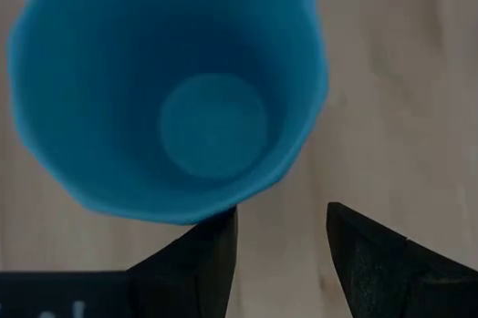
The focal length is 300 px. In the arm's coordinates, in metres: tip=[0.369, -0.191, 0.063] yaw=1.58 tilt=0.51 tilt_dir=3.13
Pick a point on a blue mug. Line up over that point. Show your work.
Blue mug: pixel (169, 87)
Going straight down, the gripper lands at: (275, 216)
Error right in the image ≈ -0.054 m
Error up in the image ≈ 0.064 m
Image right, in the arm's axes = (cos(yaw), sin(yaw)) = (cos(1.58), sin(1.58)) = (-0.009, 1.000)
Image up, in the arm's axes = (-sin(yaw), cos(yaw)) = (-1.000, -0.009)
Move = error right × image right + error up × image up = -0.054 × (-0.009, 1.000) + 0.064 × (-1.000, -0.009) = (-0.064, -0.055) m
Target = tip + move = (0.369, -0.191) + (-0.064, -0.055) = (0.305, -0.246) m
Length of the move = √((-0.064)² + (-0.055)²) = 0.084 m
Lined up already (within 0.02 m)? 0.084 ≥ 0.02, so no
